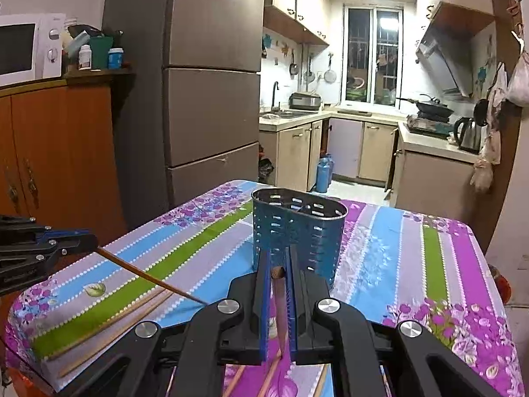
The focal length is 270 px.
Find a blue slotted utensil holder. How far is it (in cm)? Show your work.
Pixel: (288, 217)
Endpoints: (253, 226), (340, 244)
Size in the image = sqrt((340 - 253)**2 + (244 - 226)**2) = 89 px
Real size ~ 13.7 cm
Distance = focal length * real size / size in the image = 270 * 13.7 / 89 = 41.6 cm
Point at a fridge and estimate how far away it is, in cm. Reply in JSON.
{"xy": [183, 4], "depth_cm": 73.4}
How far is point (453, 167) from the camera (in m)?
1.30
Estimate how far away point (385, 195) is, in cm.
274.4
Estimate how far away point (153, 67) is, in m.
0.82
